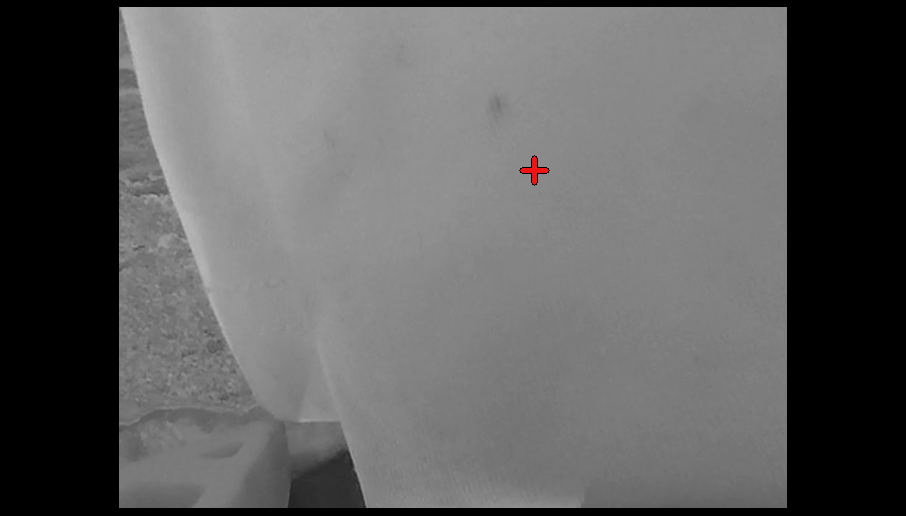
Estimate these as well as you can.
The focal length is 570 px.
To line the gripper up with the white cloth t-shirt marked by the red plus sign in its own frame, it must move 0.049 m up.
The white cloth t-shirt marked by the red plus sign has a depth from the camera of 0.068 m.
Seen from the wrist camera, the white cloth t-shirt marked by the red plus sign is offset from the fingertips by 0.016 m right.
